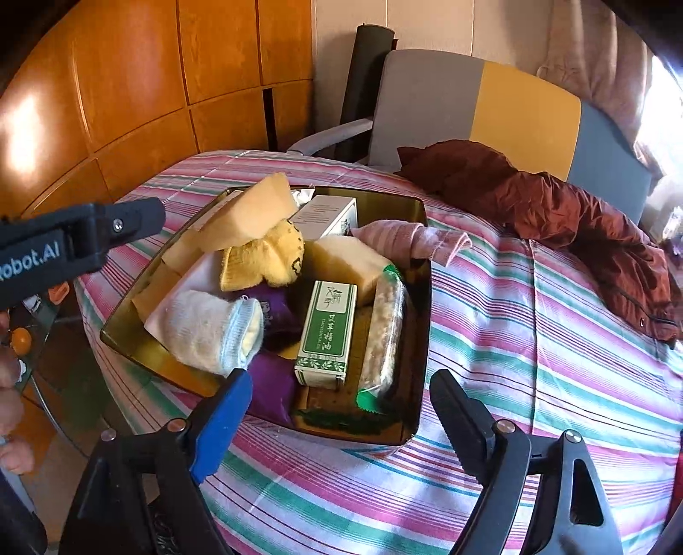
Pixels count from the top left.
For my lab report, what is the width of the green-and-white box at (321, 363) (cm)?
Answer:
3.0 centimetres.
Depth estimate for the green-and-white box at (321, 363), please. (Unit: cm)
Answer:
15.3 centimetres.
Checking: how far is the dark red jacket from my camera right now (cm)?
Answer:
27.0 centimetres.
